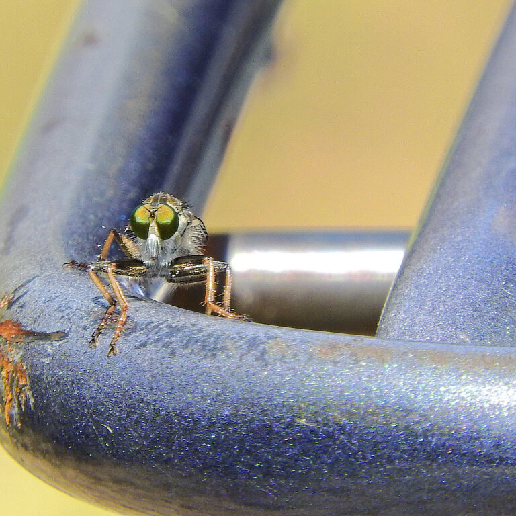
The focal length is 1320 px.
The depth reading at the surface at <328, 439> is 51 millimetres.
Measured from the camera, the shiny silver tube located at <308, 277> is 77 millimetres away.
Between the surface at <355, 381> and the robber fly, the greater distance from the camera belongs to the robber fly.
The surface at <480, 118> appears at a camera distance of 72 millimetres.
